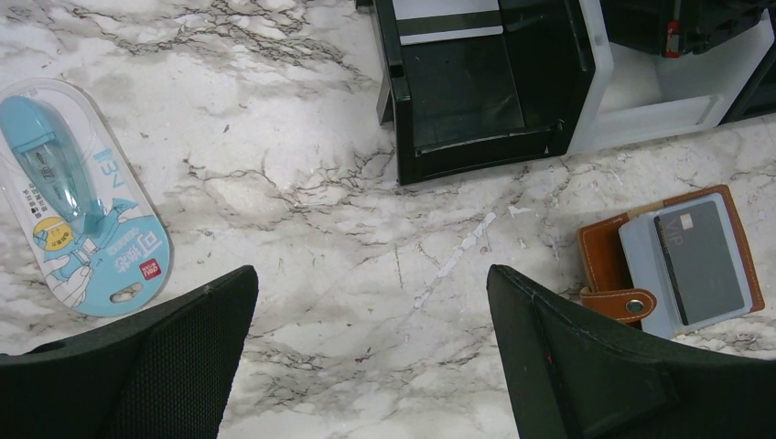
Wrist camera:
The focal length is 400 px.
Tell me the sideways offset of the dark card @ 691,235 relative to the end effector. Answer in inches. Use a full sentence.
To line the gripper up with the dark card @ 691,235, it needs to move 9.3 inches right.

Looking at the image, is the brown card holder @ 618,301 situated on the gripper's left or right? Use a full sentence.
The side of the gripper that the brown card holder @ 618,301 is on is the right.

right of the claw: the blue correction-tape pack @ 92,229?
No

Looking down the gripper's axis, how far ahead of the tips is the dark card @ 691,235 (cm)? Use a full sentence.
Measured along the approach axis, the fingertips are short of the dark card @ 691,235 by 10.2 centimeters.

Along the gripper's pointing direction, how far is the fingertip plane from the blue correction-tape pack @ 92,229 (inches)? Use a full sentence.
Along the gripper's pointing direction, the blue correction-tape pack @ 92,229 lies ahead of the fingertips by 3.3 inches.

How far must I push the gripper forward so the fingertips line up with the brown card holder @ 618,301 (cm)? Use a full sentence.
The remaining forward travel before the fingers are even with the brown card holder @ 618,301 is 3.7 centimeters.

